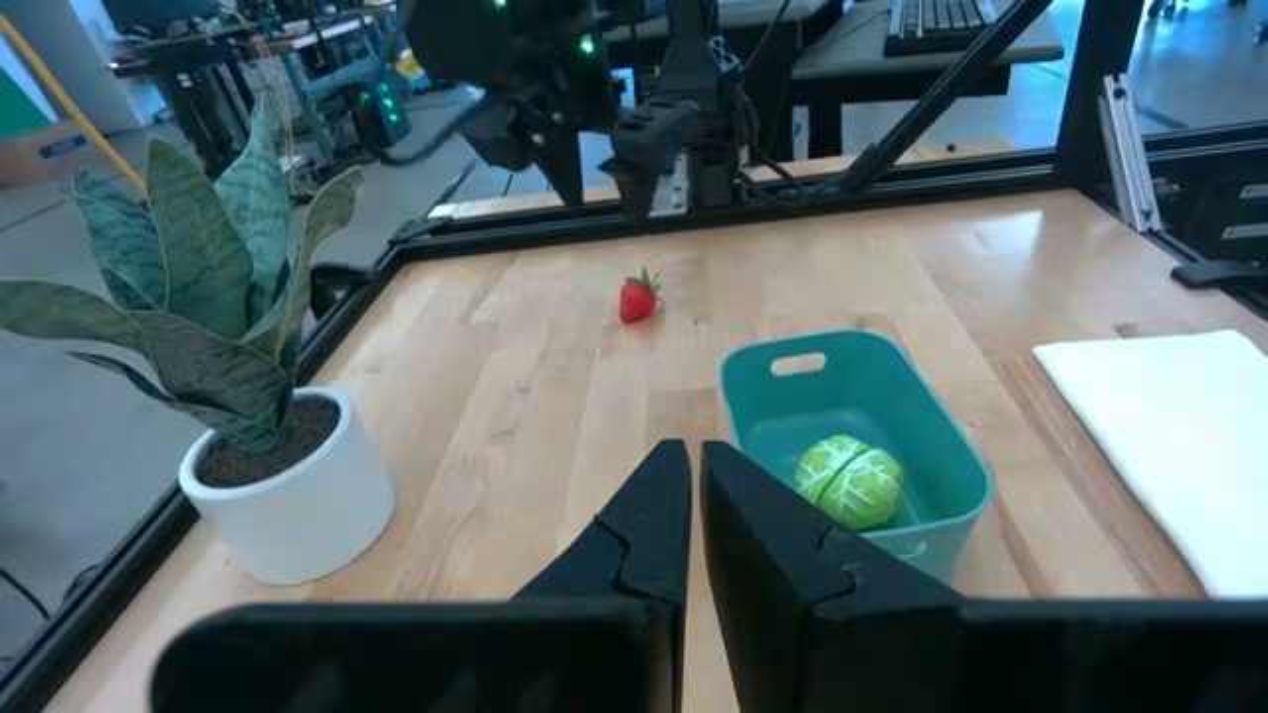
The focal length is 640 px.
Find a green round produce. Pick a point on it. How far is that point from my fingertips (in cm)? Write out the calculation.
Where the fingertips would meet: at (698, 475), depth ~ 11.0 cm
Green round produce: at (846, 472), depth ~ 31.9 cm
Ahead = object depth - fingertip depth = 31.9 - 11.0 = 20.9 cm
Right of the fingertips ~ 9.3 cm
Down from the fingertips ~ 3.5 cm
Straight-line distance = sqrt(ahead**2 + right**2 + down**2) = sqrt(20.9**2 + 9.3**2 + 3.5**2) = 23.1 cm
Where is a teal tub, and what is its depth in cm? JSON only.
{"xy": [856, 393], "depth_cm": 40.0}
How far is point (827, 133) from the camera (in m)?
1.008
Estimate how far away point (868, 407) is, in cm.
39.6
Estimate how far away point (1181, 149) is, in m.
0.638
